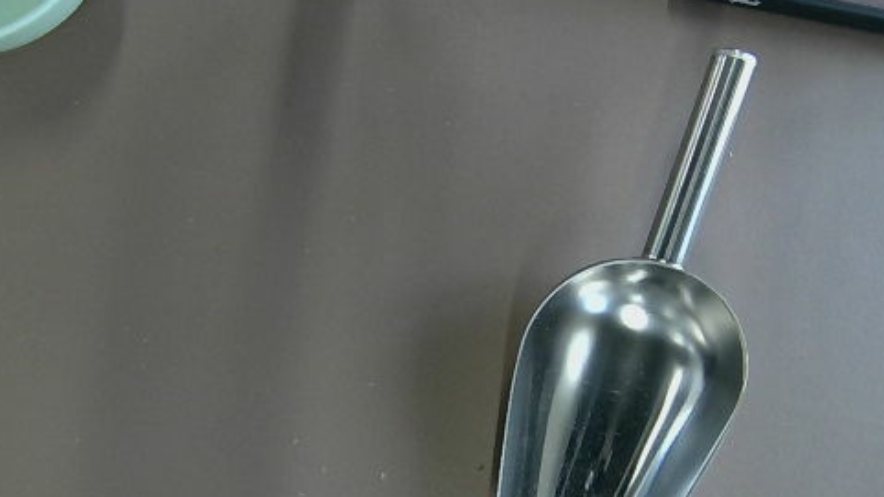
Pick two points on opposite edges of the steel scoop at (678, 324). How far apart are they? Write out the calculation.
Actual size ≈ 8.1 cm
Edges: (573, 276), (746, 356)
Size in pixels = √((746 − 573)² + (356 − 276)²) = 191 px
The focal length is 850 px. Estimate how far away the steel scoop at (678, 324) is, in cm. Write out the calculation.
Distance from the camera = focal length × actual size ÷ size in pixels = 850 × 8.1 ÷ 191 = 36.0 cm
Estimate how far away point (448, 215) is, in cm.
40.1
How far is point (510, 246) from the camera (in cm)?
40.1
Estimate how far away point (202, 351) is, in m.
0.392
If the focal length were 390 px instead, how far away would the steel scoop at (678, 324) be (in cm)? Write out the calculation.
Distance from the camera = focal length × actual size ÷ size in pixels = 390 × 8.1 ÷ 191 = 16.5 cm
